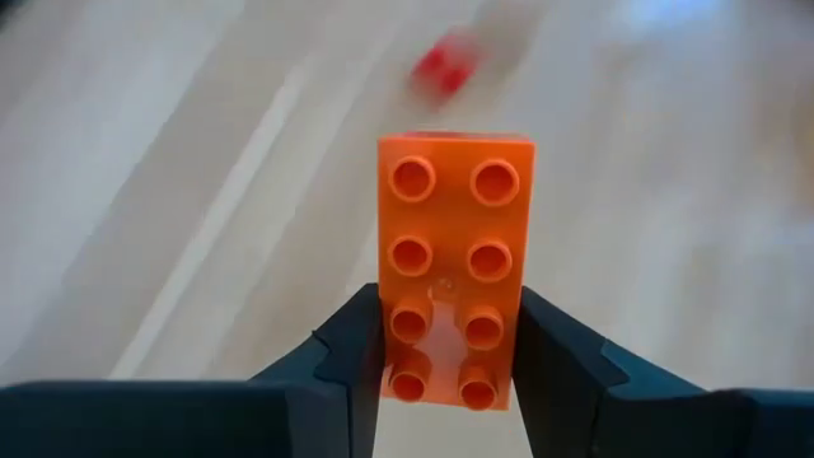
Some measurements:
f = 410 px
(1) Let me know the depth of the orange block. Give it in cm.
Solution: 8.3 cm
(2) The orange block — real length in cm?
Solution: 6.0 cm
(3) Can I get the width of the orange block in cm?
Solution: 3.1 cm
